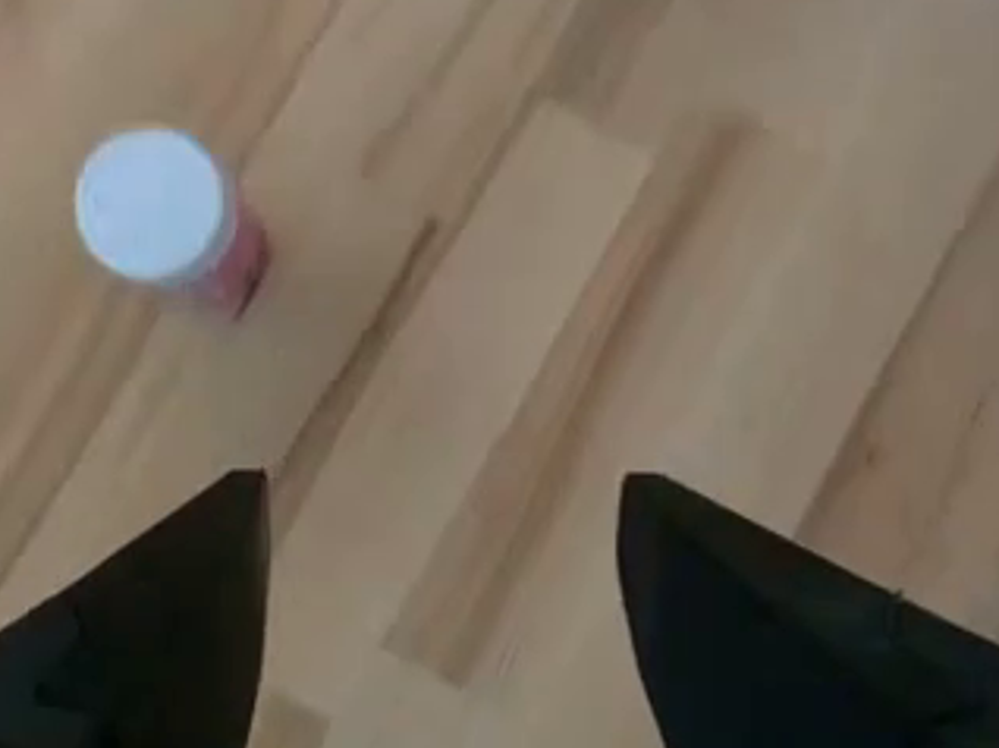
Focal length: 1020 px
How far from the camera would you say the white cap is in centimeters? Answer: 25.4 cm
Before I pick it up, is the white cap wider than 7.7 cm? Write 1 for yes and 0 for no. Answer: 0
